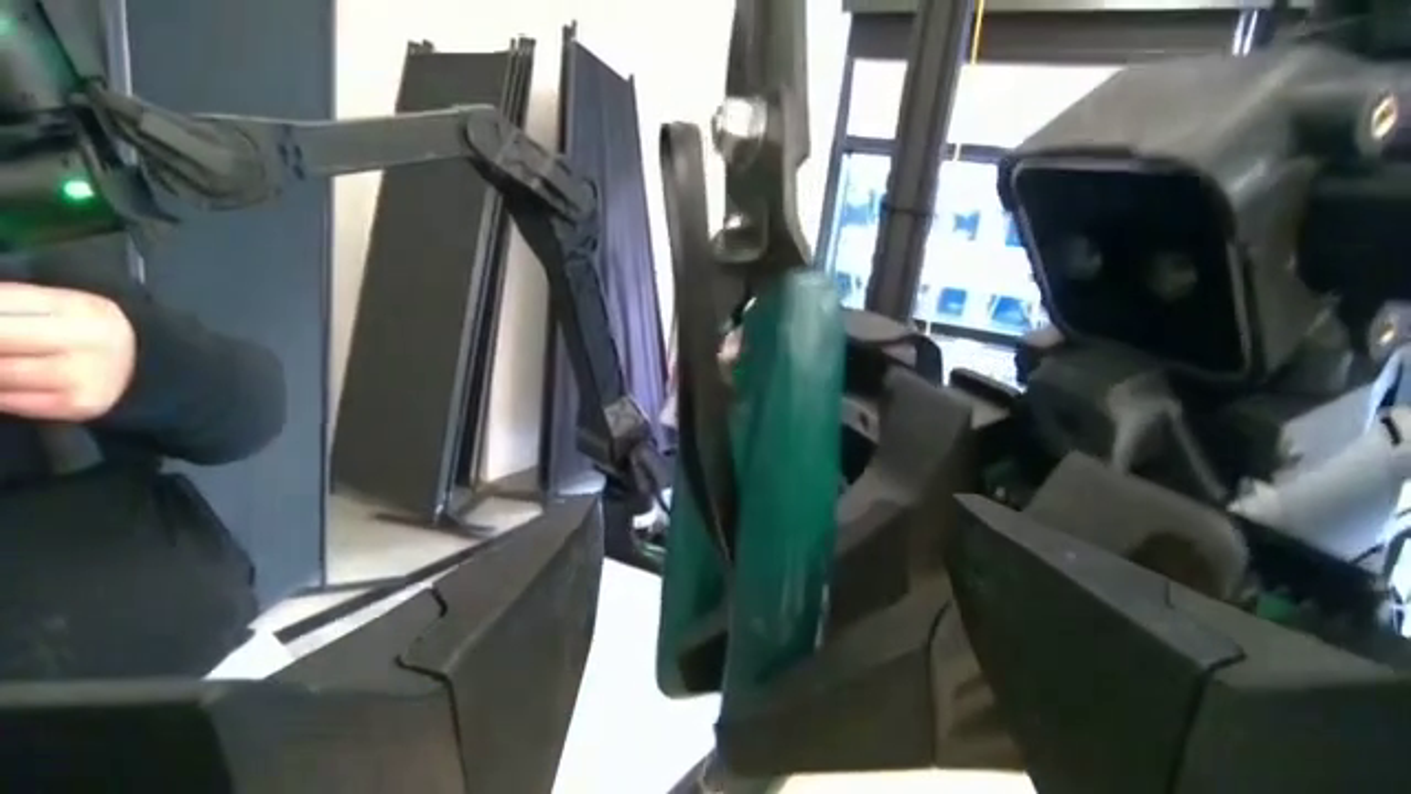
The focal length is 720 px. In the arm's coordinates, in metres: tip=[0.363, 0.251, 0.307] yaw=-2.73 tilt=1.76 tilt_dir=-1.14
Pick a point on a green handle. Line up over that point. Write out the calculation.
Green handle: at (761, 486)
Going straight down, the gripper lands at: (758, 730)
Offset right in the picture ≈ -0.003 m
Offset up in the picture ≈ 0.012 m
Picture right, in the arm's axes = (cos(yaw), sin(yaw)) = (cos(-2.73), sin(-2.73)) = (-0.916, -0.400)
Picture up, in the arm's axes = (-sin(yaw), cos(yaw)) = (0.400, -0.916)
Move = offset right × picture right + offset up × picture up = -0.003 × (-0.916, -0.400) + 0.012 × (0.400, -0.916) = (0.008, -0.010) m
New position = tip + move = (0.363, 0.251) + (0.008, -0.010) = (0.371, 0.241) m
Distance to move = √(0.008² + (-0.010)²) = 0.013 m
Lined up to begin with (within 0.02 m)? 0.013 < 0.02, so yes
